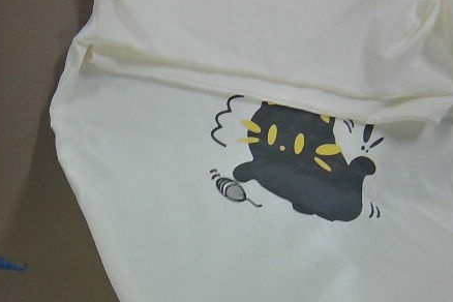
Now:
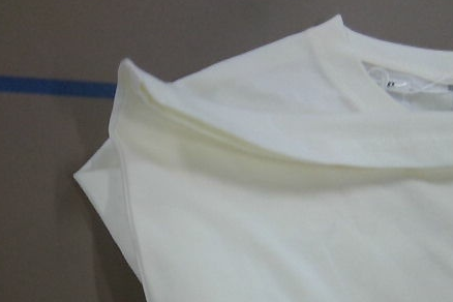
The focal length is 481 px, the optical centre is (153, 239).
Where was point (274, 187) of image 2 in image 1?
out of view
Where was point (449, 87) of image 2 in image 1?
out of view
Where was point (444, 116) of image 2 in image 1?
out of view
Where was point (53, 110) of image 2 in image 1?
out of view
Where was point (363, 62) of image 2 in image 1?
out of view
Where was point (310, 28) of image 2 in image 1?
out of view
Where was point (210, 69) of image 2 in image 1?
out of view
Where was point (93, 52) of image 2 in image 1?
out of view
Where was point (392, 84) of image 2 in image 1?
out of view
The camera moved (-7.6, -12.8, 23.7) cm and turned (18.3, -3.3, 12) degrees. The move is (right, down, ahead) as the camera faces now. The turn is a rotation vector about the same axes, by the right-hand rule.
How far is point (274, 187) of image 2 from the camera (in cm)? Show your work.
Match in image 1: out of view, so can't triangulate
Estimated depth ≈ 25.4 cm
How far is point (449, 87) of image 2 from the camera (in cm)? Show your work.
Match in image 1: out of view, so can't triangulate
Estimated depth ≈ 30.9 cm
